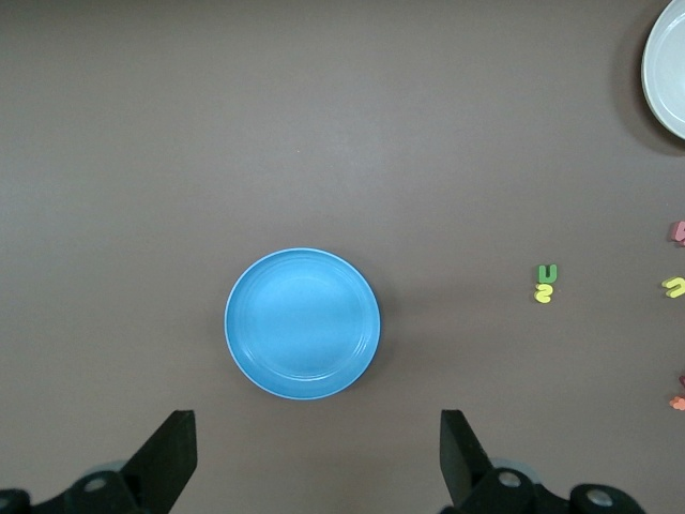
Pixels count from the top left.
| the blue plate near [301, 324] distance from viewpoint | 54.5 cm |
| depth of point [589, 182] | 52.7 cm |
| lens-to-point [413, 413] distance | 56.2 cm |
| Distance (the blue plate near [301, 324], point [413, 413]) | 19.6 cm |
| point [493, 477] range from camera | 10.6 cm |
